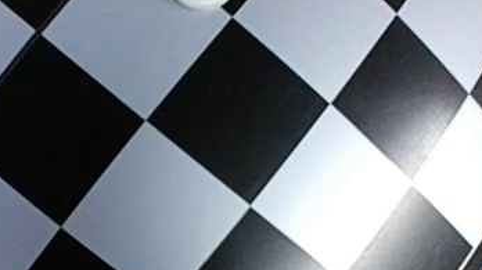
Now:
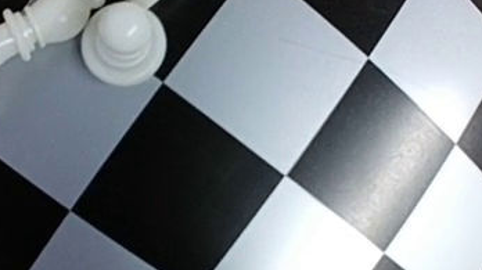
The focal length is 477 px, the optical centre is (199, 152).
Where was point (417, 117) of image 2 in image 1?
[437, 67]
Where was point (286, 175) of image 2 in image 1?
[330, 103]
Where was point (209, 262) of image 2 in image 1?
[264, 175]
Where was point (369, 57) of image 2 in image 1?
[397, 13]
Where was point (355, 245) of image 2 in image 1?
[386, 173]
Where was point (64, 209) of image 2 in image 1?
[140, 119]
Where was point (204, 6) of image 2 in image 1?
out of view
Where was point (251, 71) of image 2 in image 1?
[303, 15]
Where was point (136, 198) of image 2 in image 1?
[204, 113]
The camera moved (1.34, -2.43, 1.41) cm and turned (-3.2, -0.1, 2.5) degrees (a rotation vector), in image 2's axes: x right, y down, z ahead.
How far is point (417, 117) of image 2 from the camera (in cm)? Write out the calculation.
Match in image 1: (437, 67)
Lens distortion: too large to triangulate
Depth ≈ 10.1 cm
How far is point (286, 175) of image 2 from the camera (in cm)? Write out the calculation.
Match in image 1: (330, 103)
Lens distortion: small
Without the rotation = (330, 103) rotated by (3.2, 0.1, -2.5) degrees = (329, 70)
Parallax in y = 70 - 175 = -105 px
Pixels from centre = 70 - 152 = -82 px
Depth = (focal length × move down - pixels from centre × move ahead) / parallax = (477 × (-2.43) - (-82) × 1.41) / (-105) = (-1159.11 - (-115.62)) / (-105) = -1043.49 / (-105) = 9.9 cm
